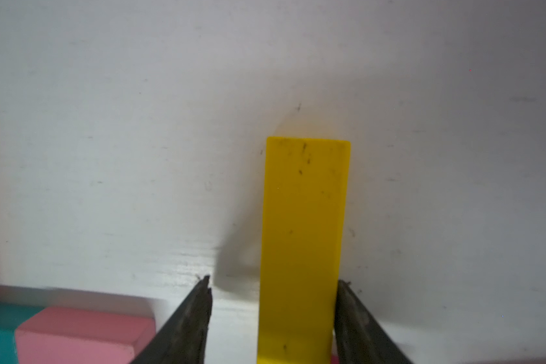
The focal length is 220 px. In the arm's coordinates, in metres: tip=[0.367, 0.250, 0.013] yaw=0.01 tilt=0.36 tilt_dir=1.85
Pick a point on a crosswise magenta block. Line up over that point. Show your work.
Crosswise magenta block: pixel (63, 336)
Where the gripper would land: (276, 295)
Offset right in the picture ≈ -0.095 m
Offset up in the picture ≈ -0.021 m
Picture right, in the arm's axes = (cos(yaw), sin(yaw)) = (cos(0.01), sin(0.01)) = (1.000, 0.010)
Picture up, in the arm's axes = (-sin(yaw), cos(yaw)) = (-0.010, 1.000)
Move = offset right × picture right + offset up × picture up = -0.095 × (1.000, 0.010) + (-0.021) × (-0.010, 1.000) = (-0.095, -0.022) m
New position = tip + move = (0.367, 0.250) + (-0.095, -0.022) = (0.272, 0.228) m
Length of the move = √((-0.095)² + (-0.022)²) = 0.098 m
Lined up before moving (within 0.02 m)? 0.098 ≥ 0.02, so no
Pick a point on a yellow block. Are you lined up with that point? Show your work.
Yellow block: pixel (307, 164)
Where the gripper would land: (276, 295)
Offset right in the picture ≈ 0.011 m
Offset up in the picture ≈ 0.054 m
Picture right, in the arm's axes = (cos(yaw), sin(yaw)) = (cos(0.01), sin(0.01)) = (1.000, 0.010)
Picture up, in the arm's axes = (-sin(yaw), cos(yaw)) = (-0.010, 1.000)
Move = offset right × picture right + offset up × picture up = 0.011 × (1.000, 0.010) + 0.054 × (-0.010, 1.000) = (0.010, 0.054) m
New position = tip + move = (0.367, 0.250) + (0.010, 0.054) = (0.377, 0.304) m
Length of the move = √(0.010² + 0.054²) = 0.055 m
Lined up (within 0.02 m)? 0.055 ≥ 0.02, so no
